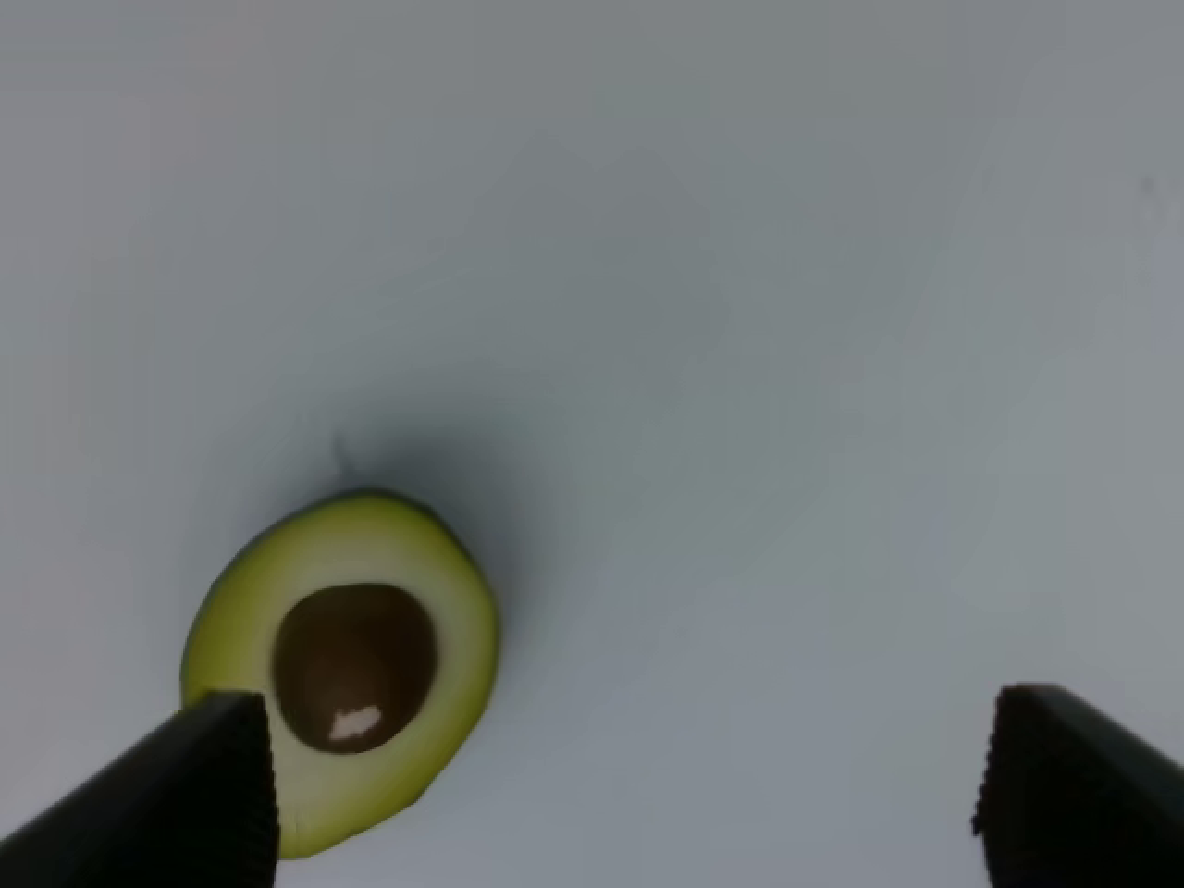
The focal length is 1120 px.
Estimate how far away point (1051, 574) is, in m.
0.279
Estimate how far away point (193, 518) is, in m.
0.276
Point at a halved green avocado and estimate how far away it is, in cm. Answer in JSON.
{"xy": [356, 615], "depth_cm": 23.0}
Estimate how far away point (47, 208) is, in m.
0.267
